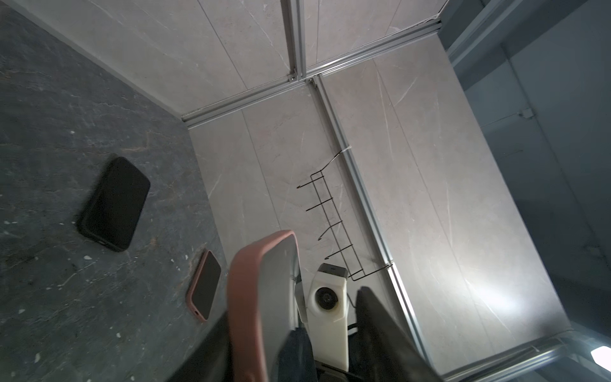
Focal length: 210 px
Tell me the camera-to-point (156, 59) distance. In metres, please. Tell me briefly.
Close to 0.496 m.
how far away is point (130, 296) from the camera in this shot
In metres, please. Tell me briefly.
The camera is 0.320 m from point (130, 296).
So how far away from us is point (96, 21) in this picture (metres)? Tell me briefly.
About 0.379 m from the camera.
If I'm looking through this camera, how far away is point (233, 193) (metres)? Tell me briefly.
Approximately 0.746 m.
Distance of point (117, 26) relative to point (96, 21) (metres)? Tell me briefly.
The distance is about 0.029 m.
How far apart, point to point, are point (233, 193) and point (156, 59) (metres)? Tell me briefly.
Looks like 0.403 m.
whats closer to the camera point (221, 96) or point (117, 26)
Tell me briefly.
Pretty sure it's point (117, 26).
